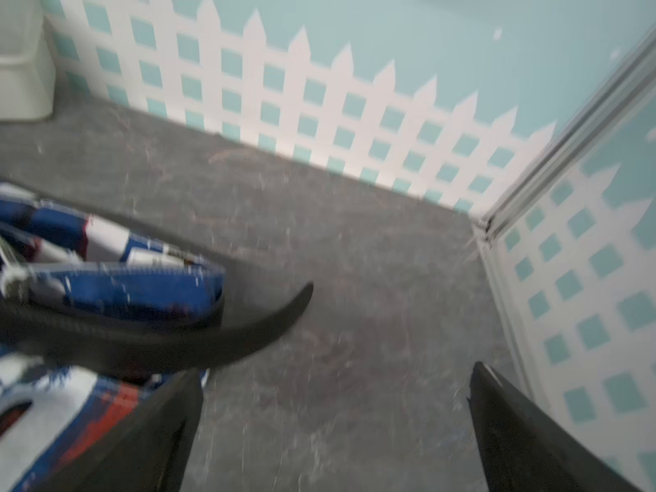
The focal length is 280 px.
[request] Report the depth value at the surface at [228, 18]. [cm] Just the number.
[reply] 35.8
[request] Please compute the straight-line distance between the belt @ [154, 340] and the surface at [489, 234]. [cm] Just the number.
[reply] 51.7
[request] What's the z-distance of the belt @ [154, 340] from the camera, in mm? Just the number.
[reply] 182
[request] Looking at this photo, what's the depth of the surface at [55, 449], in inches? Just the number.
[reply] 6.7
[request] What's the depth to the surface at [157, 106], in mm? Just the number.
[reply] 439
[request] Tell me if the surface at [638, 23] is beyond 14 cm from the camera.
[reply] yep
